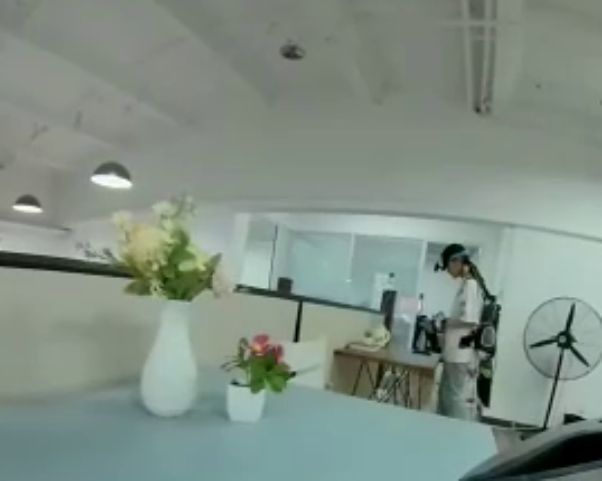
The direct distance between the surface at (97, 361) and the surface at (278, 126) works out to 14 ft.
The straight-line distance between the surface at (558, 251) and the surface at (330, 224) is 9 ft.
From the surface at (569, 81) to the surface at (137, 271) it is 13 ft.
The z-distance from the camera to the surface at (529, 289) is 10 ft.
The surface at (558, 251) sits 10 ft from the camera.
